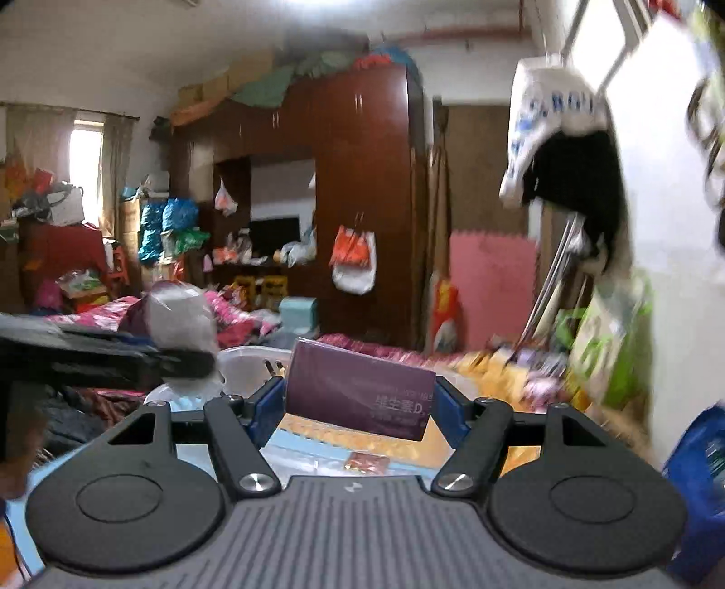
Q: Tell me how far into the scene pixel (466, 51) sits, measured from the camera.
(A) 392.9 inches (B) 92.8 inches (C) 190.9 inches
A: (B)
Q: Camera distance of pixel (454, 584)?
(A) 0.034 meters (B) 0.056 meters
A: (A)
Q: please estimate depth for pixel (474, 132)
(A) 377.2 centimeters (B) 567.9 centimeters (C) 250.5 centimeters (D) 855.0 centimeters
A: (C)
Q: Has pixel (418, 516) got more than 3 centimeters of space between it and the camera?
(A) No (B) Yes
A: (B)
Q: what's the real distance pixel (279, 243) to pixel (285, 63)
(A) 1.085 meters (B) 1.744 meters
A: (B)
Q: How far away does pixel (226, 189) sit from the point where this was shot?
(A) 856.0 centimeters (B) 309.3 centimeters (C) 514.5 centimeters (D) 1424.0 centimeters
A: (B)
